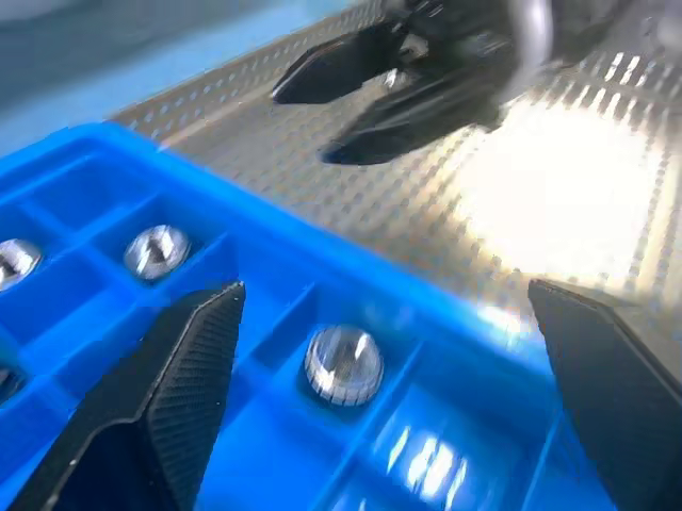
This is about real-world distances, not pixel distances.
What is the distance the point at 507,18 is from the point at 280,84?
0.092m

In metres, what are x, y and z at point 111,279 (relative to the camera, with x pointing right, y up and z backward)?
(-0.112, -0.010, -0.204)

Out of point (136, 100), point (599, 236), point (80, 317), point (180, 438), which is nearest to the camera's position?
point (180, 438)

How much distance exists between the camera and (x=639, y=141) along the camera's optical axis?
363 mm

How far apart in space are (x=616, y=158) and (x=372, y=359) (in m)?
0.301

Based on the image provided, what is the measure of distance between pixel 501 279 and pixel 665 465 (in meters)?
0.207

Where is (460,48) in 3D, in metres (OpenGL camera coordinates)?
(0.047, 0.084, -0.165)

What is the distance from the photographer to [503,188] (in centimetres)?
32.0

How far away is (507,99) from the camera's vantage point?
167mm

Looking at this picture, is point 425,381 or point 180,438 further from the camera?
point 425,381

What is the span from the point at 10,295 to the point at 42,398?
62 millimetres

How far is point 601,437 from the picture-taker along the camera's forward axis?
75 millimetres

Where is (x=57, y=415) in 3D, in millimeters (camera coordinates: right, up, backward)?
(-113, -62, -165)

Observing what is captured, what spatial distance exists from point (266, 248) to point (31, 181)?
0.493 feet

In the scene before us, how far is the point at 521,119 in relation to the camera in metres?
0.387

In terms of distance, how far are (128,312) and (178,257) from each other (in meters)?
0.044

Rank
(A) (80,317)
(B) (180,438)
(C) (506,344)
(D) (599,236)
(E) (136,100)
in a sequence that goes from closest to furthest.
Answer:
(B) (180,438) < (C) (506,344) < (A) (80,317) < (D) (599,236) < (E) (136,100)

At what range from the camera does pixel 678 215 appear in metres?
0.300

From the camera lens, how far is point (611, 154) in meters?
0.349

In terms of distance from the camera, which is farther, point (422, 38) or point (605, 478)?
point (422, 38)

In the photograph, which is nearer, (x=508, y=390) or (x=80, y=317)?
(x=508, y=390)

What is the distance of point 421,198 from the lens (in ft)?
1.023

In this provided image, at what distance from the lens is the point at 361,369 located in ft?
0.584
